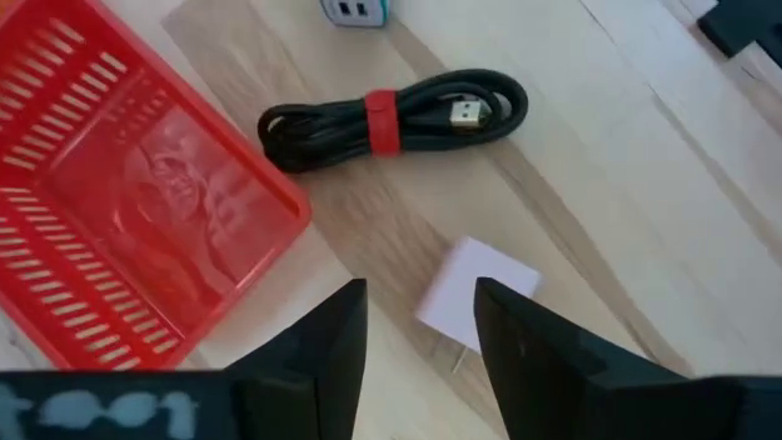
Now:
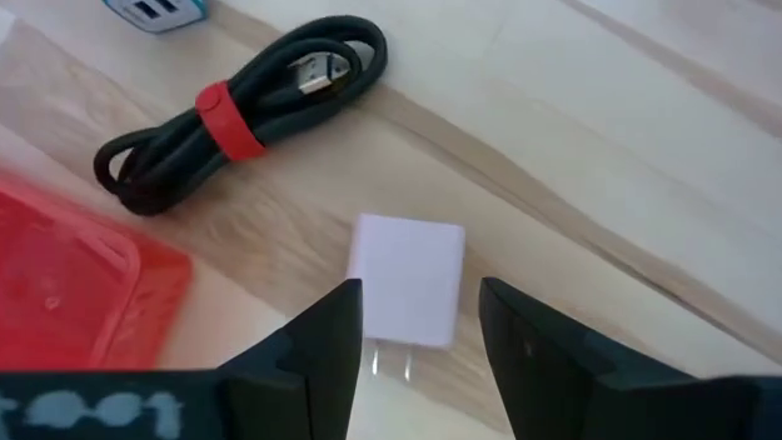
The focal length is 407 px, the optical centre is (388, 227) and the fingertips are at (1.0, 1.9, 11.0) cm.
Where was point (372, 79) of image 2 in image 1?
[506, 131]
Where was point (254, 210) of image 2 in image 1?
[367, 197]
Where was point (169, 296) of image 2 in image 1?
[278, 241]
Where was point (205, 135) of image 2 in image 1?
[363, 130]
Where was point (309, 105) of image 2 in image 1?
[449, 134]
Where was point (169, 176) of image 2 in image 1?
[318, 151]
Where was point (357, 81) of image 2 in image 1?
[496, 130]
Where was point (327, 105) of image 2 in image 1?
[463, 139]
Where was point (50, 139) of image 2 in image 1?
[215, 75]
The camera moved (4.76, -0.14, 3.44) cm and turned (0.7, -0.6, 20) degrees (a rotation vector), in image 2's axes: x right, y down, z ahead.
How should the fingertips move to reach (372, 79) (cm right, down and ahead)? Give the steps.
In image 1: (506, 131)
Lens distortion: small
Corrected for the turn = (506, 131) rotated by (-0.7, 0.6, -20) degrees = (471, 101)
Disparity in x = 471 - 372 = 99 px
Pixels from centre = 471 - 388 = 83 px
Depth = (focal length * move right - pixels from centre * move ahead) / disparity = (407 * 4.76 - 83 * 3.44) / 99 = (1937.32 - 285.52) / 99 = 1651.8 / 99 = 16.7 cm
Right of the camera = (x - centre x) * depth / focal length = (372 - 388) * 16.7 / 407 = -0.7 cm
Down from the camera = (y - centre y) * depth / focal length = (79 - 227) * 16.7 / 407 = -6.1 cm
From the fingertips = (right, down, depth) - fingertips = (-0.7, -6.1, 16.7) - (1.0, 1.9, 11.0) = (-1.7, -8.0, 5.7) cm
Between the fingers? no
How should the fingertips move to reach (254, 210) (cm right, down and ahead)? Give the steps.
In image 1: (367, 197)
Lens distortion: small
Corrected for the turn = (367, 197) rotated by (-0.7, 0.6, -20) degrees = (363, 210)
Disparity in x = 363 - 254 = 109 px
Pixels from centre = 363 - 388 = -25 px
Depth = (focal length * move right - pixels from centre * move ahead) / disparity = (407 * 4.76 - (-25) * 3.44) / 109 = (1937.32 - (-86)) / 109 = 2023.32 / 109 = 18.6 cm
Right of the camera = (x - centre x) * depth / focal length = (254 - 388) * 18.6 / 407 = -6.1 cm
Down from the camera = (y - centre y) * depth / focal length = (210 - 227) * 18.6 / 407 = -0.8 cm
From the fingertips = (right, down, depth) - fingertips = (-6.1, -0.8, 18.6) - (1.0, 1.9, 11.0) = (-7.1, -2.7, 7.6) cm
Between the fingers? no
